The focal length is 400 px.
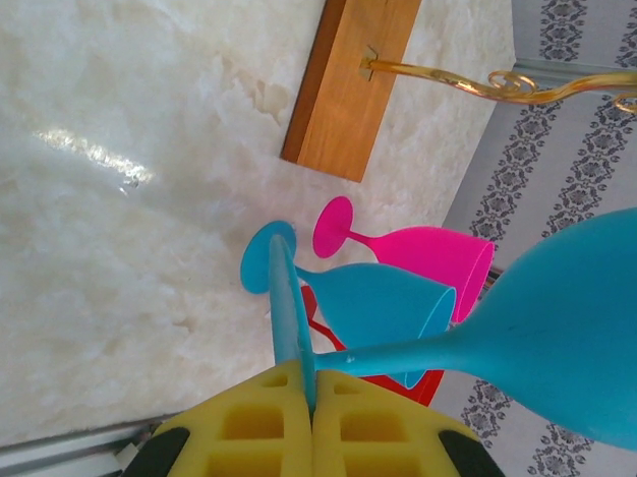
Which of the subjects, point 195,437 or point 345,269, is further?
point 345,269

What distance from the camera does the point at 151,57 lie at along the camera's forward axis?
0.225 m

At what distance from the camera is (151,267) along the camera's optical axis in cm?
27.6

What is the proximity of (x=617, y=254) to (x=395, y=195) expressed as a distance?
475 millimetres

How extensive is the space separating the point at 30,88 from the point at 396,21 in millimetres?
314

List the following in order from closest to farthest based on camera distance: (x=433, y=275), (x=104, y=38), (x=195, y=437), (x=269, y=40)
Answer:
(x=195, y=437) < (x=104, y=38) < (x=269, y=40) < (x=433, y=275)

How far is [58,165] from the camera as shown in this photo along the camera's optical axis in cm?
20.5

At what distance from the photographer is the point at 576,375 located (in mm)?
104

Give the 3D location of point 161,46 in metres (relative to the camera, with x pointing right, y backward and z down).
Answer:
(-0.090, -0.227, -0.111)

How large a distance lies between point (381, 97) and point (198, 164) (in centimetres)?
21.2

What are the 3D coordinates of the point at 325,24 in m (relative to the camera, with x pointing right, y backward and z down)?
(0.005, -0.319, -0.171)

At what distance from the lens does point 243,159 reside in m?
0.312

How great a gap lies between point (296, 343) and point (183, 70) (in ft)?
0.694

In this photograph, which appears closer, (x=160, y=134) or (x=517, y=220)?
(x=160, y=134)

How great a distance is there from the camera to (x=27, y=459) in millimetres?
249

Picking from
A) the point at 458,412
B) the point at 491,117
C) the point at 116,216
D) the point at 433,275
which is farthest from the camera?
the point at 491,117

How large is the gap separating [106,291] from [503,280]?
23.4 centimetres

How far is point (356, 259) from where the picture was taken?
0.547m

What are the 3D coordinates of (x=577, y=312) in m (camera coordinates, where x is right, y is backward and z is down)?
(0.067, -0.104, 0.019)

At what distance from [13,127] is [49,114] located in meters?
0.017

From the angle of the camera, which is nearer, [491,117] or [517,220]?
[517,220]

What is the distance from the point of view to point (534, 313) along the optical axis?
11.0 cm

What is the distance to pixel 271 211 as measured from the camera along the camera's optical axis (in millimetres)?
361
